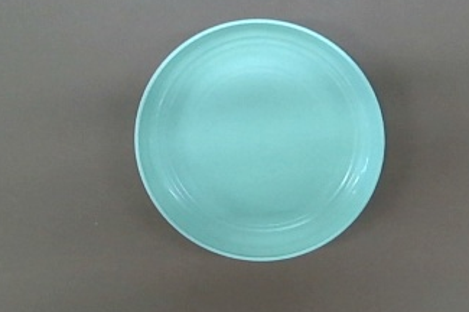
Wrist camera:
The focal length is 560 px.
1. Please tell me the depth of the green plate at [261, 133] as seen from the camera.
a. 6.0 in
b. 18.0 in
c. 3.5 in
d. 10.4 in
b. 18.0 in
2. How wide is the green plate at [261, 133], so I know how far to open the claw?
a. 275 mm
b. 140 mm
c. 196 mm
c. 196 mm
